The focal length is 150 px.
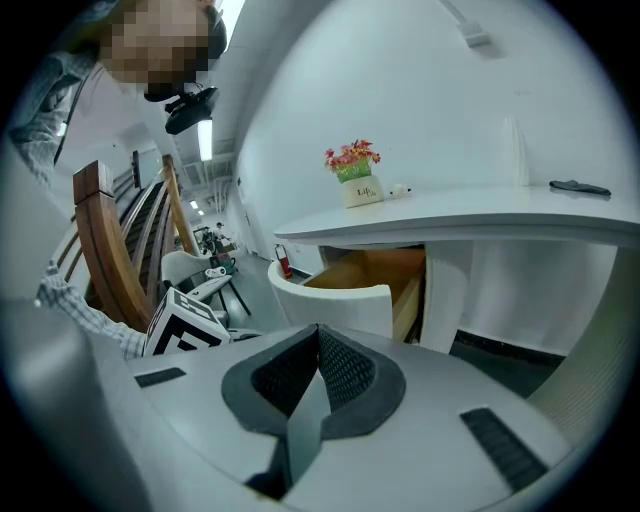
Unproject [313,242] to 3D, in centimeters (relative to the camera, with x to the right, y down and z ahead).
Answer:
(-1.0, -1.6, 19.5)

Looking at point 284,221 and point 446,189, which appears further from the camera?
point 284,221

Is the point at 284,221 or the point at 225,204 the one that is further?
the point at 225,204

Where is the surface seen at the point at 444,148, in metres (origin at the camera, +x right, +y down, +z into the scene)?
(0.457, -0.393, 0.396)

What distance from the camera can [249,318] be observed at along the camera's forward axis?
50.24 inches

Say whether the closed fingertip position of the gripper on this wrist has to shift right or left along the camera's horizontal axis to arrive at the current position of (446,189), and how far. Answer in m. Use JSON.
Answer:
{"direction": "right", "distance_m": 0.486}

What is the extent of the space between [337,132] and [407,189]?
1.992 ft

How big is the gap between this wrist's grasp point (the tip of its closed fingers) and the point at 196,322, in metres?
0.109

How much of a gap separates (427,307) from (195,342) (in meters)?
0.320

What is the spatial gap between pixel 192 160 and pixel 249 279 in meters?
2.728

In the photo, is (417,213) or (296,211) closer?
(417,213)

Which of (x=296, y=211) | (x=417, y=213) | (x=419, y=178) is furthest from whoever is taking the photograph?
(x=296, y=211)

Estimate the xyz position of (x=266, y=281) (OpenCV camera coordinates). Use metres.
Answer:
(-0.763, 0.377, 2.038)

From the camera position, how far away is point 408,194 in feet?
1.266

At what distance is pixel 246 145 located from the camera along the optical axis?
188.6 centimetres

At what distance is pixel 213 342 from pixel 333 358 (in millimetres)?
116

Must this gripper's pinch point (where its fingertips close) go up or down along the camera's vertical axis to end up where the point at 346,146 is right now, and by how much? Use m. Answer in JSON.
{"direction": "up", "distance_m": 0.340}

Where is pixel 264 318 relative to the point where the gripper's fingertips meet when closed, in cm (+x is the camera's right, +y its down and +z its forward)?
(-49.2, 51.2, 112.9)

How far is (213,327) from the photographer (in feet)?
0.396

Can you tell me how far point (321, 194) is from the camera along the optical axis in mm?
1060

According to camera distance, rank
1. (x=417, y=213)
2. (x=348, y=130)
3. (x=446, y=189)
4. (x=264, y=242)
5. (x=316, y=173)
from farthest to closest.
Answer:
1. (x=264, y=242)
2. (x=316, y=173)
3. (x=348, y=130)
4. (x=446, y=189)
5. (x=417, y=213)

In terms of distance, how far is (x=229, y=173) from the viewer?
3291 millimetres

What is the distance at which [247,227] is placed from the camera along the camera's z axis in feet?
11.490

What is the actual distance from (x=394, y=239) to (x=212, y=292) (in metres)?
1.202

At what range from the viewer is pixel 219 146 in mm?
2273

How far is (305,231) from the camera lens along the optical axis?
18.5 centimetres

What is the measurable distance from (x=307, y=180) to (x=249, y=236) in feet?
10.107
